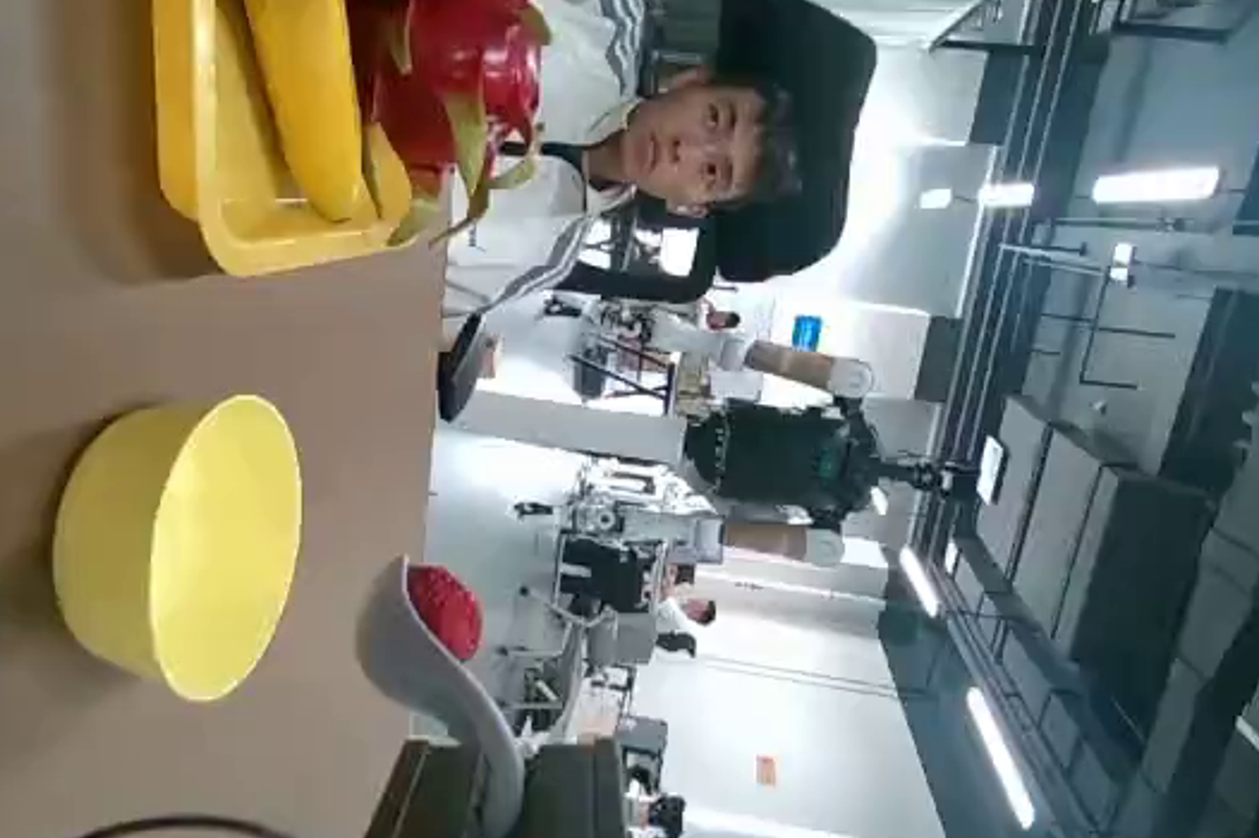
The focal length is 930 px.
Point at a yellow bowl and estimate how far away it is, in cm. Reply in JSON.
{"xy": [178, 542], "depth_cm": 38.6}
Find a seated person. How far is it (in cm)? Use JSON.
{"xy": [688, 130], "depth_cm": 117.4}
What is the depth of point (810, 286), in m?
6.335
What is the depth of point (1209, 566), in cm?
410.7
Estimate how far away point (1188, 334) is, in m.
5.177
